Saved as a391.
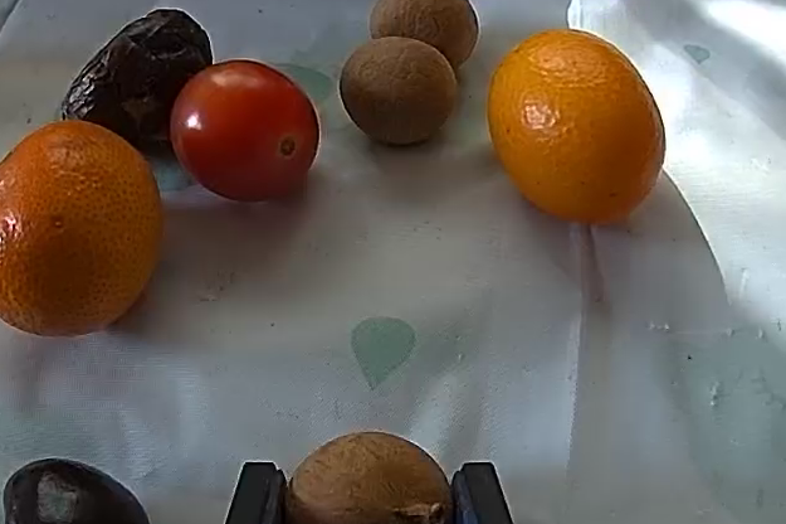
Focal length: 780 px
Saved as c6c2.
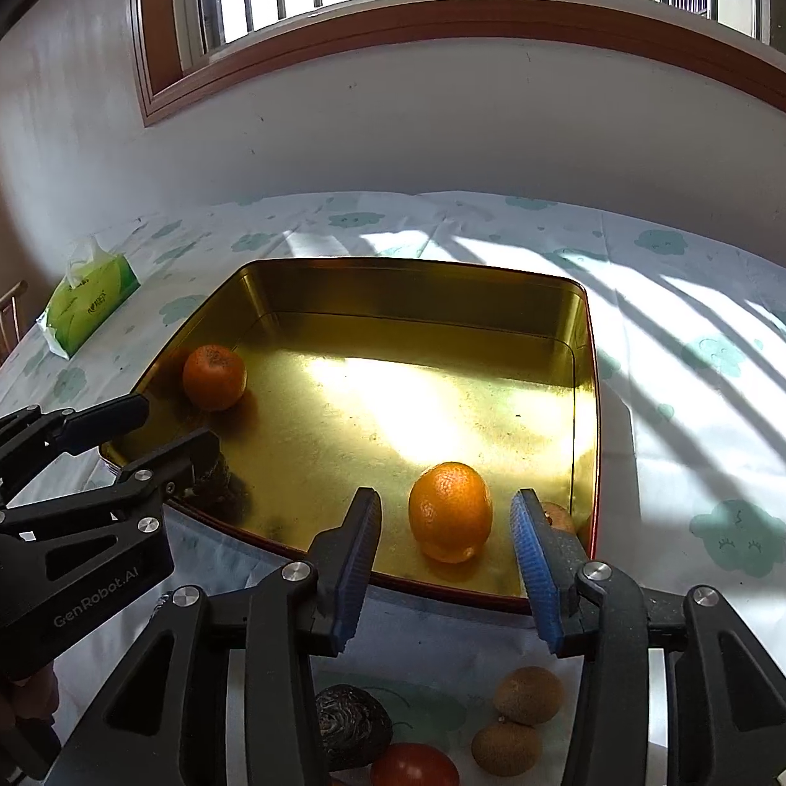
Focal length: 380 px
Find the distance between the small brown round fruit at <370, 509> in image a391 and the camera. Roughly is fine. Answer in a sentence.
In camera coordinates, the small brown round fruit at <370, 509> in image a391 has a depth of 4 inches.
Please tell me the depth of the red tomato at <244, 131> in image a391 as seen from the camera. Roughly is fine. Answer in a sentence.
The red tomato at <244, 131> in image a391 sits 6 inches from the camera.
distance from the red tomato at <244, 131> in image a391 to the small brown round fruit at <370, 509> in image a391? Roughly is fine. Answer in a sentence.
The 3D distance between the red tomato at <244, 131> in image a391 and the small brown round fruit at <370, 509> in image a391 comes to 3 inches.
